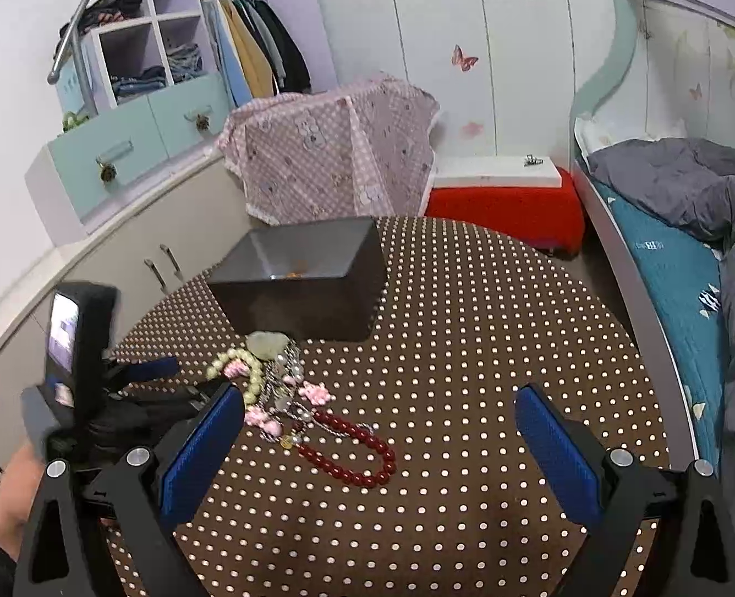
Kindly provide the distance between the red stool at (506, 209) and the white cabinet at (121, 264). 1.356 metres
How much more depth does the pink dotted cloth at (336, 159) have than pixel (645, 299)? 0.341 metres
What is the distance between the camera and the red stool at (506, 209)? 1.276 metres
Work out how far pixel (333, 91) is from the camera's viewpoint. 1.102 metres
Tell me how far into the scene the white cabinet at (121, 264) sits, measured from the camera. 0.692 metres
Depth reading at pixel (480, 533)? 0.145 metres
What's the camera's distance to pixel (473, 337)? 0.258 metres
